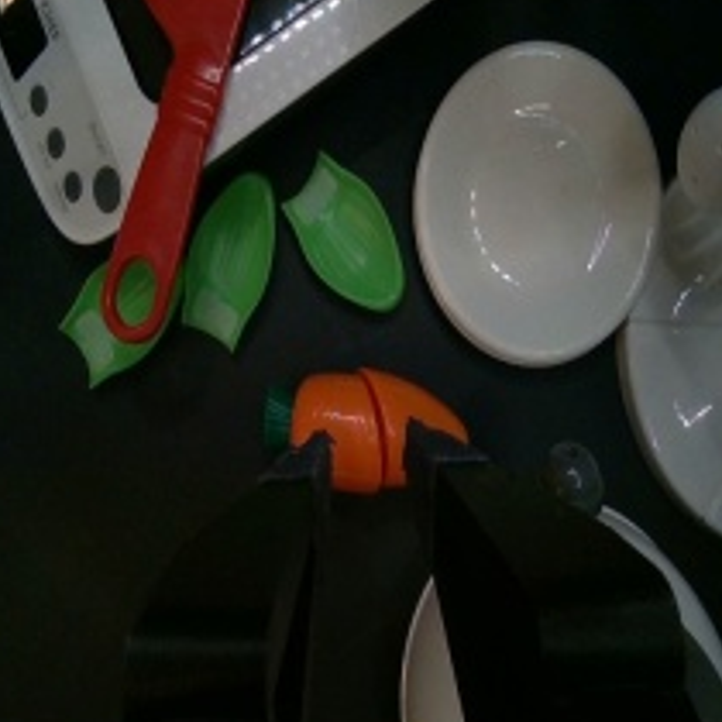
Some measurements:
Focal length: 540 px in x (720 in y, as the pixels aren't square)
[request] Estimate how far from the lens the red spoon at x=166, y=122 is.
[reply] Looks like 20.5 centimetres.
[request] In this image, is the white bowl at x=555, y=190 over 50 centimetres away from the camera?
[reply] nope
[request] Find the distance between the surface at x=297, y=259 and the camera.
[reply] I'd say 23.8 centimetres.
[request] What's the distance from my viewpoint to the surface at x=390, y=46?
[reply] The camera is 23.9 centimetres from the surface at x=390, y=46.
